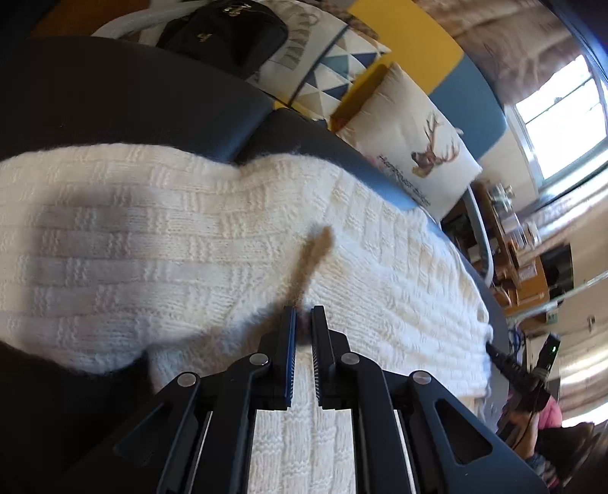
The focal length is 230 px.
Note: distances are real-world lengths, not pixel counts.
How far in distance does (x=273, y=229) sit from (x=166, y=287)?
7.0 centimetres

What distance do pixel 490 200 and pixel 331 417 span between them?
1386mm

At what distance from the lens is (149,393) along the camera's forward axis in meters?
0.072

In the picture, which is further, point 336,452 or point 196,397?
point 336,452

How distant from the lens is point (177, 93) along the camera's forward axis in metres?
0.153

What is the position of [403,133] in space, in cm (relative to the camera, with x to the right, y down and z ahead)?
(29.3, -34.0, 55.4)

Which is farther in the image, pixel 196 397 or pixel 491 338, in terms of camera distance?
pixel 491 338

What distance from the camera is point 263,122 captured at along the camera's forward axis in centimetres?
20.5

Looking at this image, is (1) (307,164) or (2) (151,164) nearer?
(2) (151,164)

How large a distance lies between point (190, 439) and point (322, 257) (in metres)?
0.120

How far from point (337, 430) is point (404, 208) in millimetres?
228

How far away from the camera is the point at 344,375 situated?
2.84 inches

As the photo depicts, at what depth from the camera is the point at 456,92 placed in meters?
0.514

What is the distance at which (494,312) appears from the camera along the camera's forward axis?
0.432 metres

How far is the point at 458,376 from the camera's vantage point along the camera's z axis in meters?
0.192

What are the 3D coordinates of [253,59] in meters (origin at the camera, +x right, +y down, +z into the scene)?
(-0.099, -0.408, 0.356)

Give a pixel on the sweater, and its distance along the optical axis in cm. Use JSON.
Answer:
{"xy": [182, 243], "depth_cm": 10.7}

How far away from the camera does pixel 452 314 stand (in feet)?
0.747
